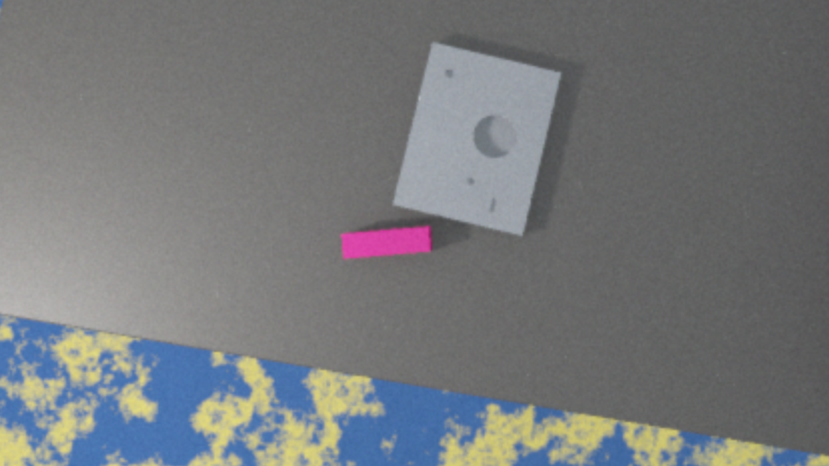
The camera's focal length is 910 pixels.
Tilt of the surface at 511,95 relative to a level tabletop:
0°
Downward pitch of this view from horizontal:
85°
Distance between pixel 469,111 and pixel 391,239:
14cm
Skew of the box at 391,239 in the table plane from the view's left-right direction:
5°
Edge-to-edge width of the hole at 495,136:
4cm
